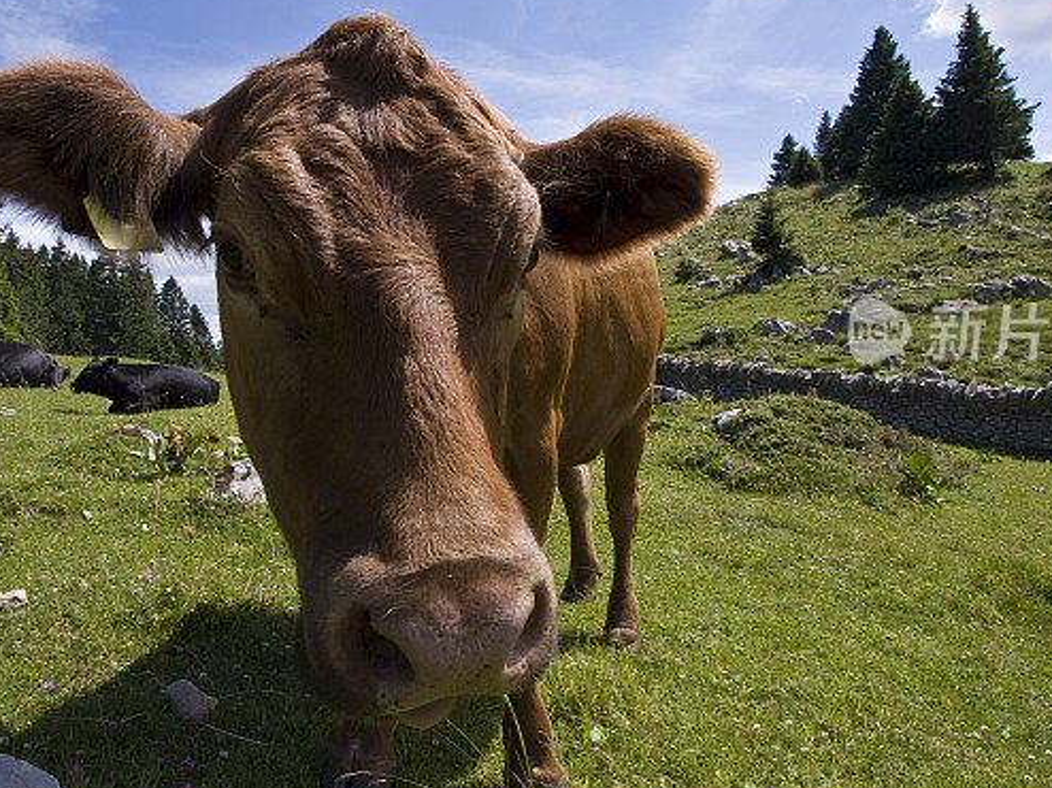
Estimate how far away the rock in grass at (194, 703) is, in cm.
354.1
